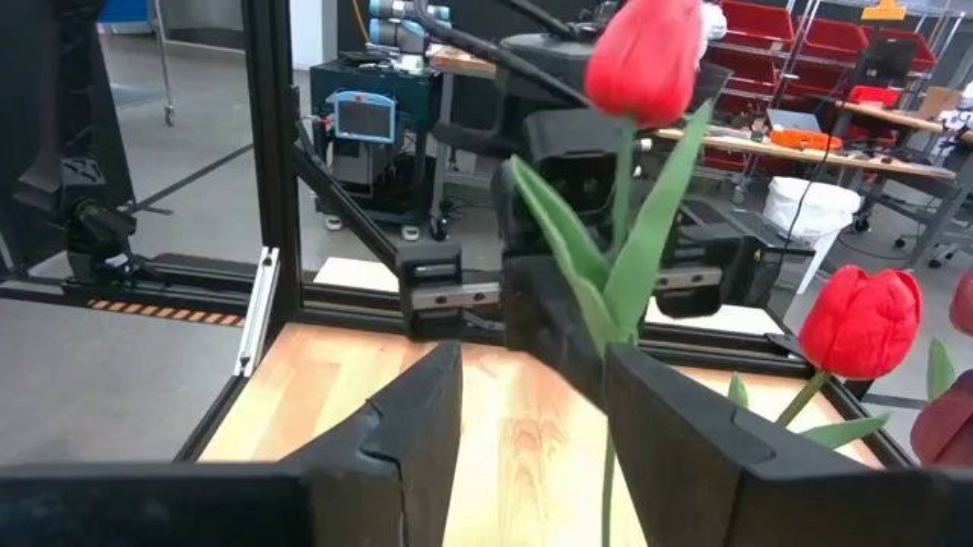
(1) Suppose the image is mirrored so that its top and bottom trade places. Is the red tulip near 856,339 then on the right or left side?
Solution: right
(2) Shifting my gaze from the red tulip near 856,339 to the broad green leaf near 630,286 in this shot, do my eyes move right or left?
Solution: left
